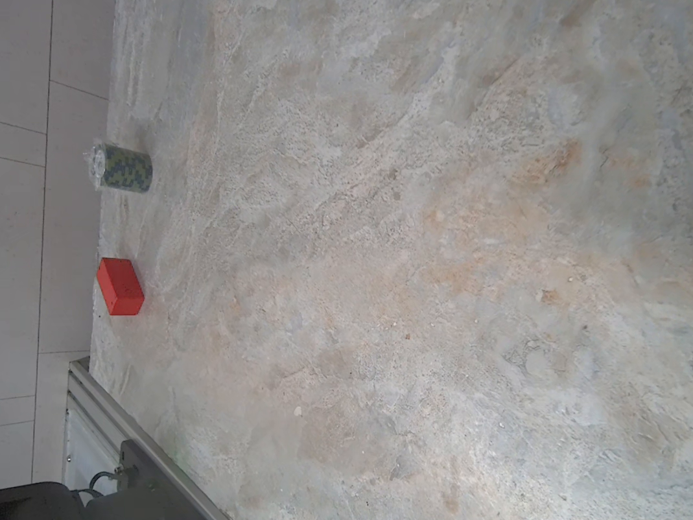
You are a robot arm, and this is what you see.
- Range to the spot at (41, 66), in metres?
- 0.621 m.
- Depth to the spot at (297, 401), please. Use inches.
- 13.2 in.
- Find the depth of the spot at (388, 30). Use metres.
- 0.297 m.
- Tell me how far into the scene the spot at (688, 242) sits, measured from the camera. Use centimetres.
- 17.3 cm.
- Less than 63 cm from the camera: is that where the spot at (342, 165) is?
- Yes.
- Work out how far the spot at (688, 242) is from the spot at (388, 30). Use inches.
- 8.3 in.
